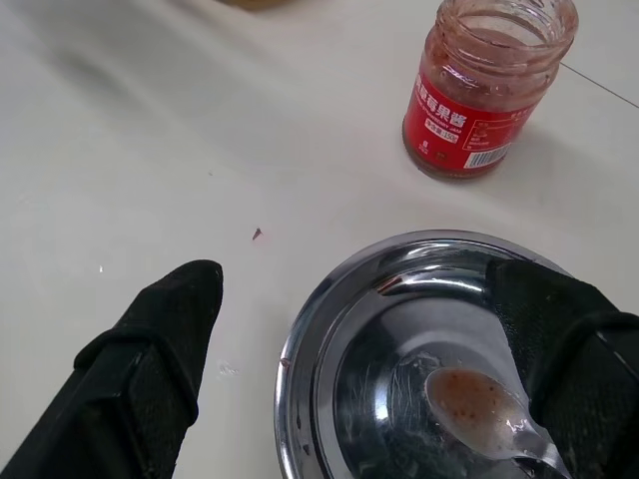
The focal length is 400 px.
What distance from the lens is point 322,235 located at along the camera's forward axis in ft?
0.662

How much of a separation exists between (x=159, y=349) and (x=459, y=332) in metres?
0.145

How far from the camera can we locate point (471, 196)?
0.214 m

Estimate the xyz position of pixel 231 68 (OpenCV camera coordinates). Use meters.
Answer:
(-0.054, -0.109, 0.252)

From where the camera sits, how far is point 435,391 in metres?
0.164

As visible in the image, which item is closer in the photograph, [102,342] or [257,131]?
[102,342]

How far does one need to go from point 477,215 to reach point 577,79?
0.442 feet

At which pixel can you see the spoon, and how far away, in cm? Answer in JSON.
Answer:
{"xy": [478, 404], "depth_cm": 16.0}

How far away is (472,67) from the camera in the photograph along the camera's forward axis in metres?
0.167

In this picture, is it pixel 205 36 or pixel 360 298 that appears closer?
pixel 360 298

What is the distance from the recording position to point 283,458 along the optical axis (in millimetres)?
133

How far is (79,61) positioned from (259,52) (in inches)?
4.61

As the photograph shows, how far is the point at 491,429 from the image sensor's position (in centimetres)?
15.6

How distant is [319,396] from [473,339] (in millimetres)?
73

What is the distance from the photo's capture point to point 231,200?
0.678ft

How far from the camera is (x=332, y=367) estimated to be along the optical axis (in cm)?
16.5

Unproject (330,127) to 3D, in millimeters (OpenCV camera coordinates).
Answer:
(9, -66, 233)

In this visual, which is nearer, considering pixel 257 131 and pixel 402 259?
pixel 402 259
